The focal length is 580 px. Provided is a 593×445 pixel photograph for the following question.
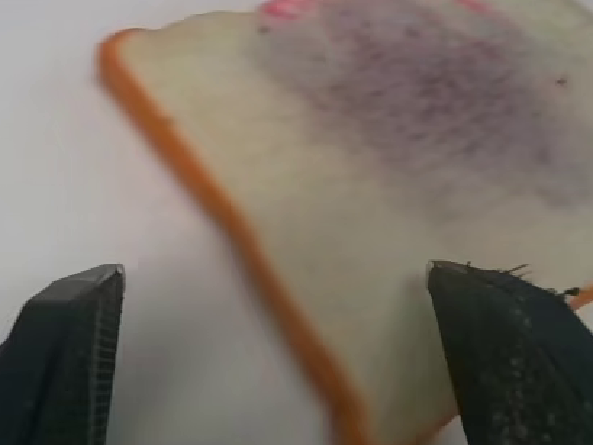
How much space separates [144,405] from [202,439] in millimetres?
12

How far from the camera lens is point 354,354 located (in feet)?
0.328

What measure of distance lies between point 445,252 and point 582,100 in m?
0.067

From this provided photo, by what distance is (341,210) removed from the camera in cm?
11.7

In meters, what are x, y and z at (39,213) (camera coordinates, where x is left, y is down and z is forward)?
(0.052, -0.002, 0.111)

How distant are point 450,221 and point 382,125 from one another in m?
0.027

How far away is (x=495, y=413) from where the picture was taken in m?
0.085

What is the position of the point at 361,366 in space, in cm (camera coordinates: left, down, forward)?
(-1.1, 2.5, 9.9)

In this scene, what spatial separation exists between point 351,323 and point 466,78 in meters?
0.076

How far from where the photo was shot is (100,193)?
118mm

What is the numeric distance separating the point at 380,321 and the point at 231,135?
0.159 ft

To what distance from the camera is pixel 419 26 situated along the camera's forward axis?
154mm

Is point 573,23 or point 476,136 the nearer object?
point 476,136

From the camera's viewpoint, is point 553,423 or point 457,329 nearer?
point 553,423

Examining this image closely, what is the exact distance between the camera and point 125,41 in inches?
5.00

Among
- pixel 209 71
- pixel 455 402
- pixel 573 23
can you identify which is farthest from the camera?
pixel 573 23

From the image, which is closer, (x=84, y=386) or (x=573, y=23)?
(x=84, y=386)

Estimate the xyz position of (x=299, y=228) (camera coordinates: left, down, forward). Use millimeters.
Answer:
(0, 1, 112)

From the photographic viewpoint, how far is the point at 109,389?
3.71 inches

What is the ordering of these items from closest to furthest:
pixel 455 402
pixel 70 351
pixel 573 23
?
pixel 70 351 → pixel 455 402 → pixel 573 23

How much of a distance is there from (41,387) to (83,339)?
1.4 centimetres

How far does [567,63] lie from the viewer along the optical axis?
0.524 feet

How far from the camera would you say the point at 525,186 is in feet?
0.437
